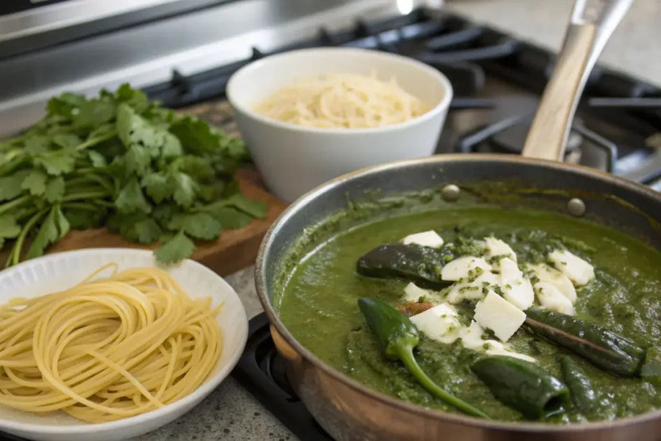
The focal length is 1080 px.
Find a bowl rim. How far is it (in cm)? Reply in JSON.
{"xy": [340, 130], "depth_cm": 67.8}
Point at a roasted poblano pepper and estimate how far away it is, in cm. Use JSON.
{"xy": [403, 347], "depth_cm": 53.7}
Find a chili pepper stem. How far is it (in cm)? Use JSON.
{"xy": [433, 385], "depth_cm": 51.8}
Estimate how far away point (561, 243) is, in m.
0.65
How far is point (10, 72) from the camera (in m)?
0.81
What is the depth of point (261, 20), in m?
0.95
